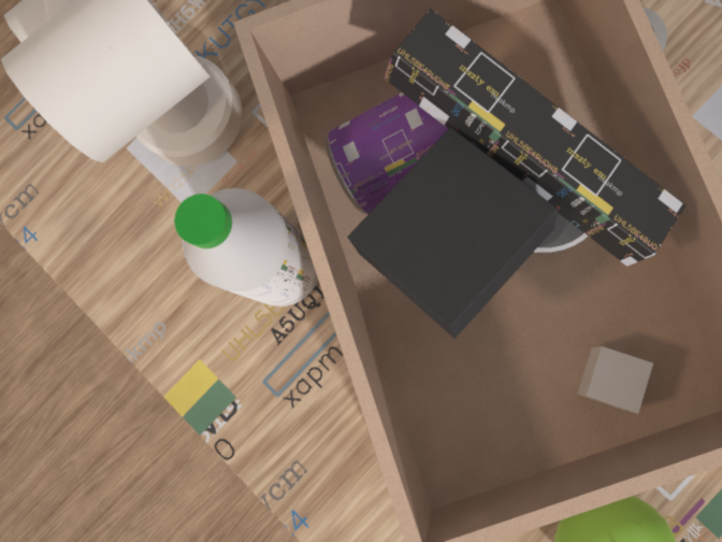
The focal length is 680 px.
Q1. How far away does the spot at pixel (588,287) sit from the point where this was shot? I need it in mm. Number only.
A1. 535

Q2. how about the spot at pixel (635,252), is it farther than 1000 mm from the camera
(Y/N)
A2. N

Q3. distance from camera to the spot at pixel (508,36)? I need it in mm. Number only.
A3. 574

